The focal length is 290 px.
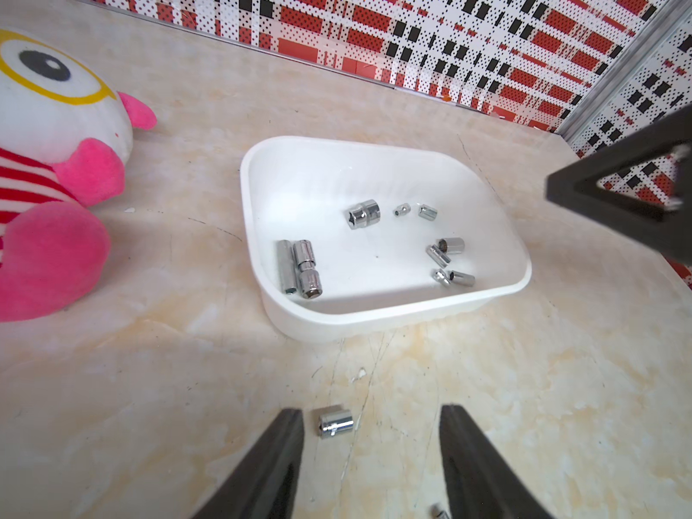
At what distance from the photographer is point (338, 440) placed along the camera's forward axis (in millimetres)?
198

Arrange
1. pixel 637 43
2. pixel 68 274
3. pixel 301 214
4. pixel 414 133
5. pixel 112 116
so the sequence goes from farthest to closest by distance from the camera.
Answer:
1. pixel 637 43
2. pixel 414 133
3. pixel 301 214
4. pixel 112 116
5. pixel 68 274

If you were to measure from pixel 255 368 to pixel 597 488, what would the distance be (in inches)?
11.47

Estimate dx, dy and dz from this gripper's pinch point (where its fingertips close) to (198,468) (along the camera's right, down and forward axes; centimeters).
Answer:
(-9.1, 6.1, 7.8)

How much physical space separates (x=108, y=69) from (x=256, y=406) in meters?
0.37

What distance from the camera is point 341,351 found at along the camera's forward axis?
9.14 inches

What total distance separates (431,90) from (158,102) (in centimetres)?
51.4

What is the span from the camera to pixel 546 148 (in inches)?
23.86

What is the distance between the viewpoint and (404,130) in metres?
0.46

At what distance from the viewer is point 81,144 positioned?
0.18m

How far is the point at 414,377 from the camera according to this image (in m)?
0.24

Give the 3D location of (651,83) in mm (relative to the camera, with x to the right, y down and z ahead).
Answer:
(654, -354, 565)

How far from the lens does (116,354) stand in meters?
0.19

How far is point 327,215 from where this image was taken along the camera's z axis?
301 mm

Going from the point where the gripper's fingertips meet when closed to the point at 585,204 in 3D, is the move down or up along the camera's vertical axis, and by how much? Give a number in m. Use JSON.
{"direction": "up", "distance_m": 0.079}

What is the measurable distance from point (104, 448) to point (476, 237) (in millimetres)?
331

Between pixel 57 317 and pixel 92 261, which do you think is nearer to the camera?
pixel 92 261

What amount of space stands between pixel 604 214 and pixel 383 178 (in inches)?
7.83

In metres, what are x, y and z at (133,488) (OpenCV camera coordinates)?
(-0.110, 0.111, 0.163)

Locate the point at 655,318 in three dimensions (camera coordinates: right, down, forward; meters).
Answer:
(0.443, 0.080, 0.381)

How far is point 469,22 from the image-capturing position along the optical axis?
20.79 inches

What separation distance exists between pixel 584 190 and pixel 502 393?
0.575 feet

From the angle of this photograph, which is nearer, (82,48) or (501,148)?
(82,48)

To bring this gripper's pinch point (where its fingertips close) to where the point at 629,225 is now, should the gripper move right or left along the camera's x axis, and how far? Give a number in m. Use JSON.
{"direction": "right", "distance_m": 0.138}

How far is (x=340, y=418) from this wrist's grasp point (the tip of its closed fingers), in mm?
112

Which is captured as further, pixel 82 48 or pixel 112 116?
pixel 82 48

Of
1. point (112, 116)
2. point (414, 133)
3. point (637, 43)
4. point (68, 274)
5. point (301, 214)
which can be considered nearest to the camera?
point (68, 274)
